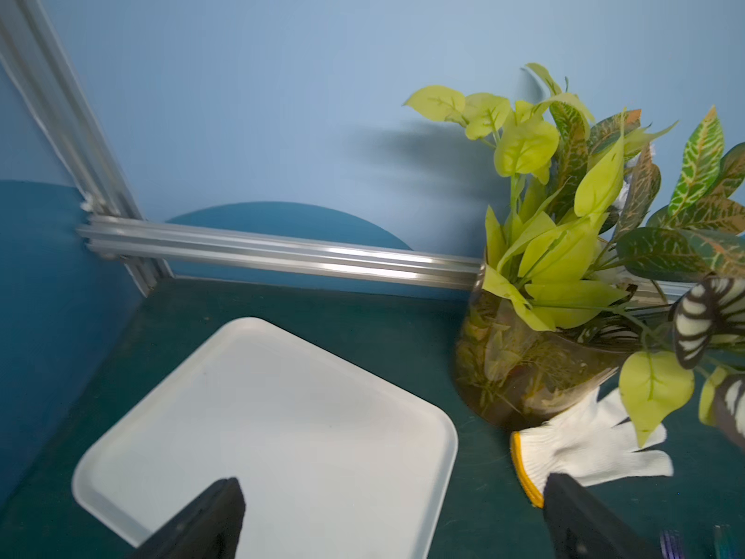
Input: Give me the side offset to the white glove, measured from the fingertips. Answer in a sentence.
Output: The left/right displacement of the white glove relative to the tool tip is 8.0 in right.
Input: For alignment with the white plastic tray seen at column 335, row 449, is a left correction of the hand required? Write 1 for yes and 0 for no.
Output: 1
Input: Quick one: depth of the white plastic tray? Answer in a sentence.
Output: The distance between the lens and the white plastic tray is 12.3 in.
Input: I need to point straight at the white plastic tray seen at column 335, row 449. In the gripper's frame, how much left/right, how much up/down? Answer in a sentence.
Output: The in-plane displacement from the gripper axis to the white plastic tray seen at column 335, row 449 amounts to 2.3 in left and 7.0 in down.
